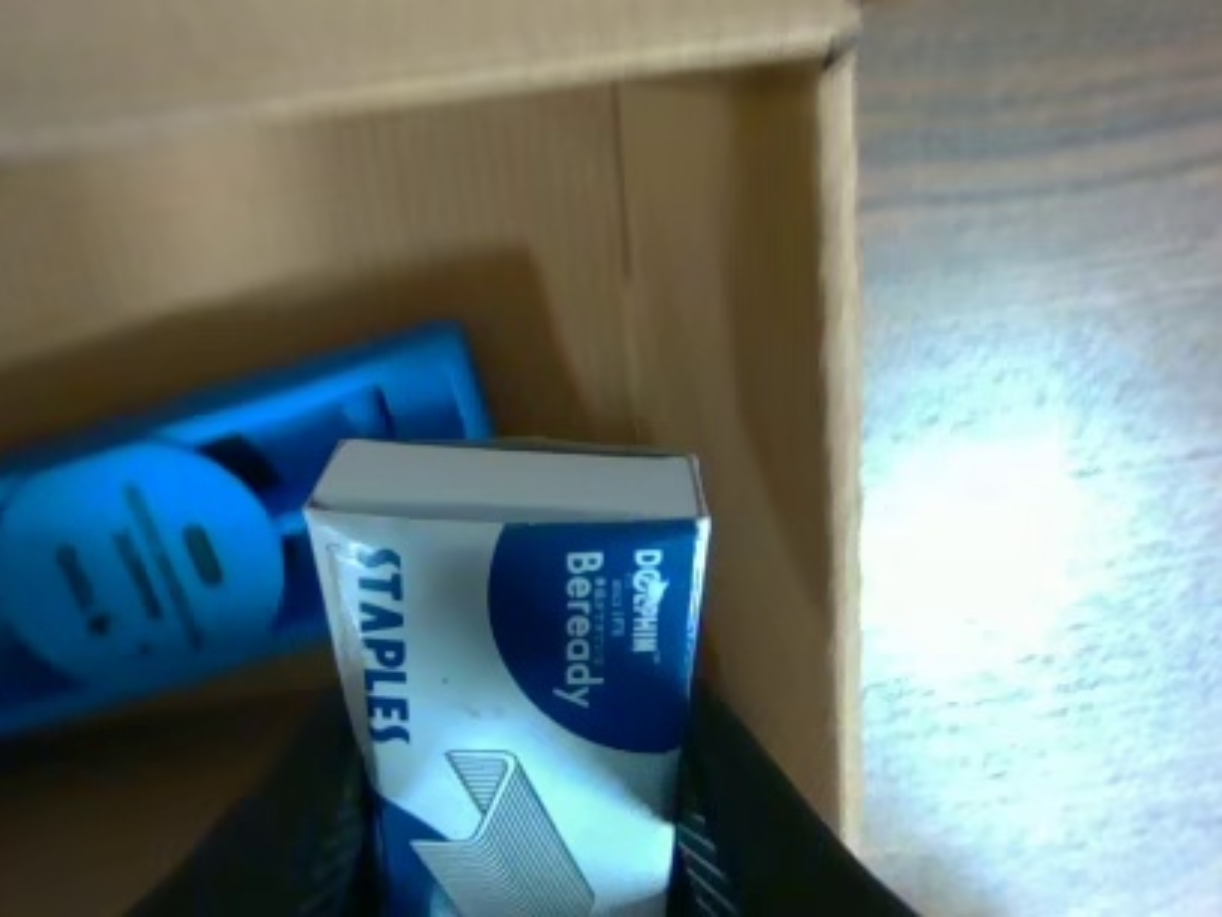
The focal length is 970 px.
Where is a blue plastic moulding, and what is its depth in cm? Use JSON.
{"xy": [40, 589], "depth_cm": 18.8}
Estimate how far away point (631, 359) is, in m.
0.21
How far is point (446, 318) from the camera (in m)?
0.21
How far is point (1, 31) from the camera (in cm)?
9.2
